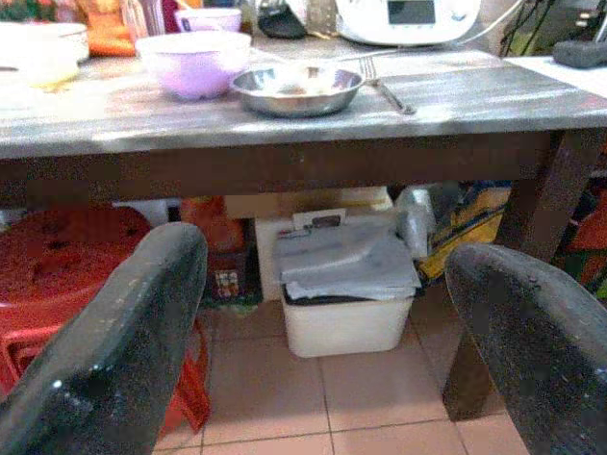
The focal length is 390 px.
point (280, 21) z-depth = 34.6 in
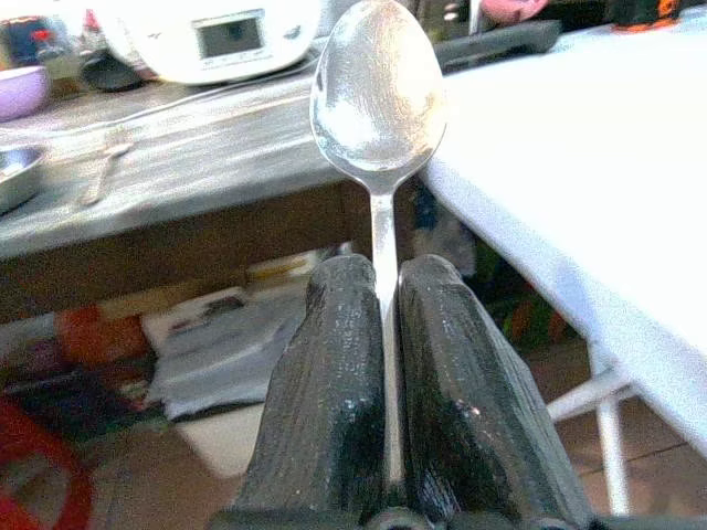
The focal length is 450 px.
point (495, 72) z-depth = 20.9 in
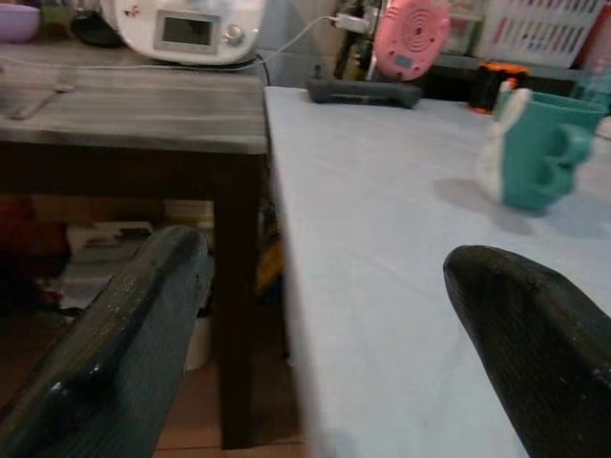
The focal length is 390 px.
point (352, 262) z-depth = 9.9 in
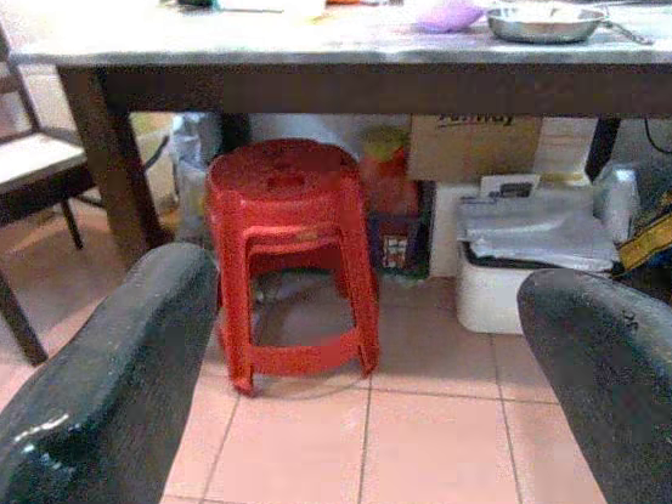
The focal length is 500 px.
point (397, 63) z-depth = 25.9 in
